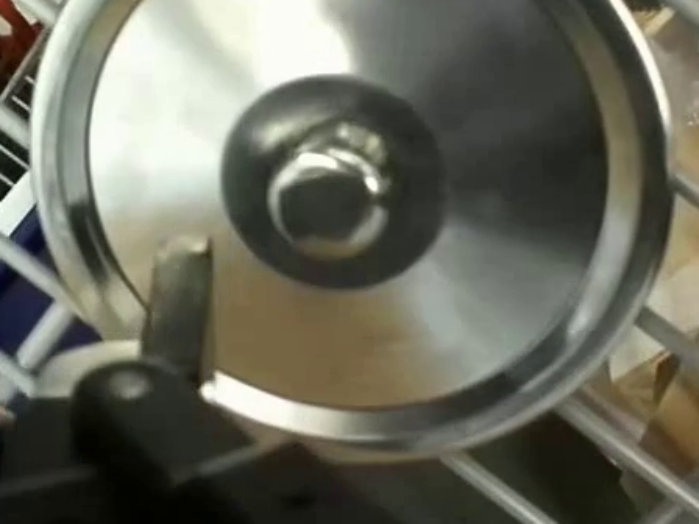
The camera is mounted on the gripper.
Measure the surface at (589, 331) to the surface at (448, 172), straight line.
3 centimetres
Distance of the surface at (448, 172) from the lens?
17 centimetres
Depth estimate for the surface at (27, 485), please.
10 centimetres
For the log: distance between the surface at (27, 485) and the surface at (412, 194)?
8 centimetres
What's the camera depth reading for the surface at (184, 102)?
17 centimetres
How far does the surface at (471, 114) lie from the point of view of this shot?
17 centimetres
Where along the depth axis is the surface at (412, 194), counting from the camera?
17 centimetres
